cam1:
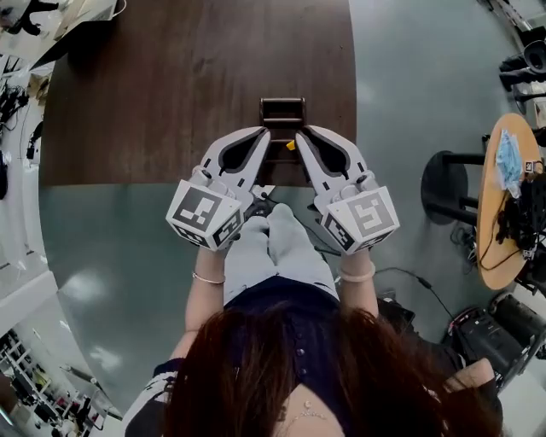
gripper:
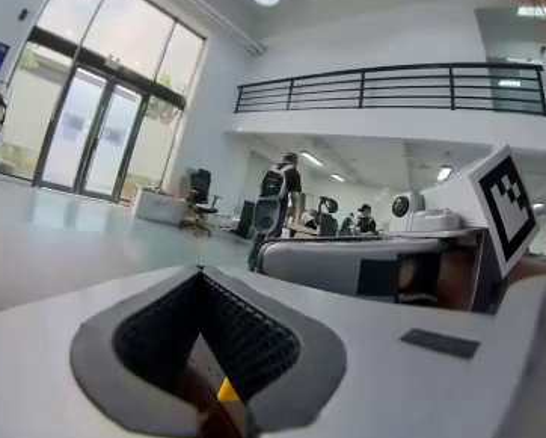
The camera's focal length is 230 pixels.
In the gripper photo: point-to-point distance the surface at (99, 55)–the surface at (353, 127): 4.75m.
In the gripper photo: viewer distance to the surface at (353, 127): 3.78m.
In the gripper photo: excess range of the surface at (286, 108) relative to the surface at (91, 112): 1.63m.
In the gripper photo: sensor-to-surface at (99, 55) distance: 2.53m.
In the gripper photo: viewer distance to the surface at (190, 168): 4.74m.
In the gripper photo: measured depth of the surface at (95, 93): 2.79m.
